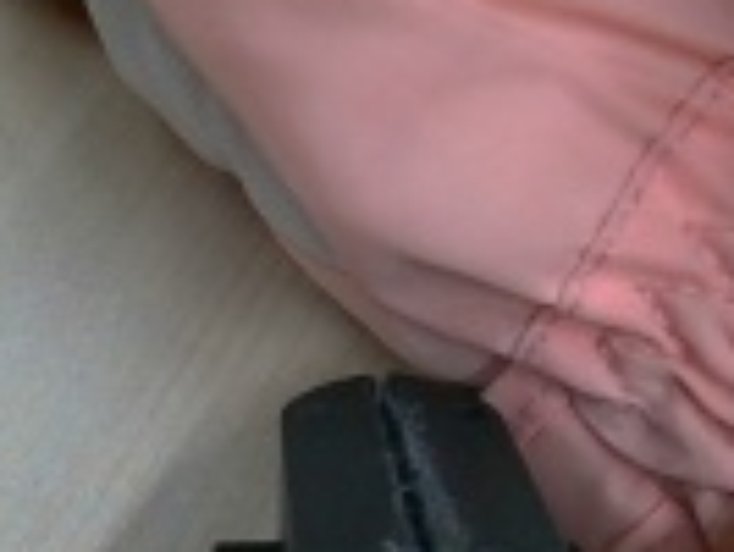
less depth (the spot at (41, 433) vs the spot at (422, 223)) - The spot at (422, 223).
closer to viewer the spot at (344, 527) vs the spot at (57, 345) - The spot at (344, 527).
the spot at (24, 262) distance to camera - 12.1 cm.
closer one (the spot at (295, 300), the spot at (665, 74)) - The spot at (665, 74).
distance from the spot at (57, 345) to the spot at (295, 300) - 2.5 cm.
